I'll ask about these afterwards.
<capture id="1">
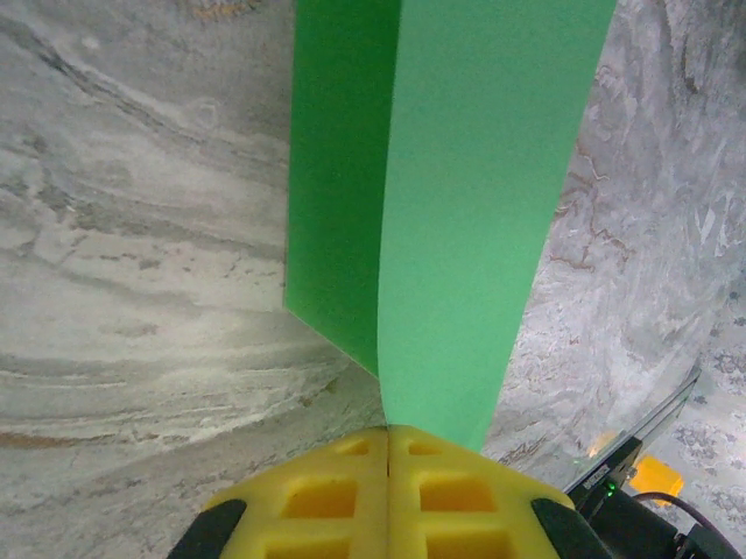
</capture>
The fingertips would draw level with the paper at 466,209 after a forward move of 0.9 inches.
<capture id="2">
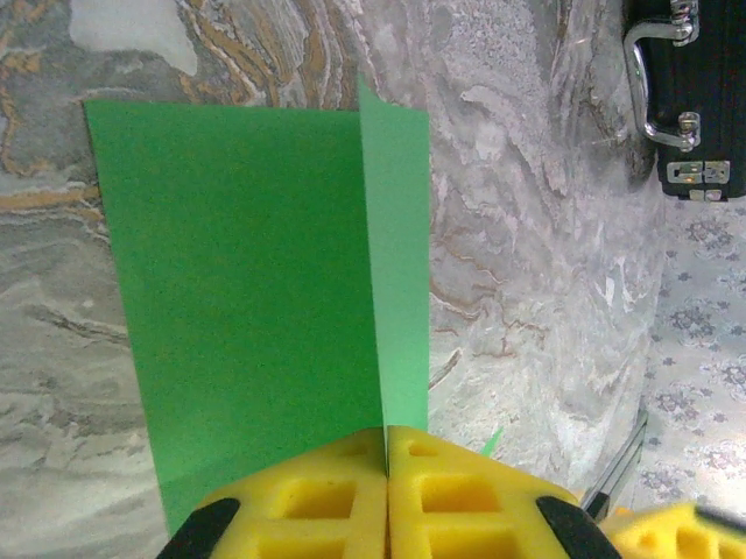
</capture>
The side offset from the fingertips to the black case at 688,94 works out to 8.0 inches right.
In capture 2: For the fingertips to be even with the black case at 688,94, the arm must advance 10.3 inches.
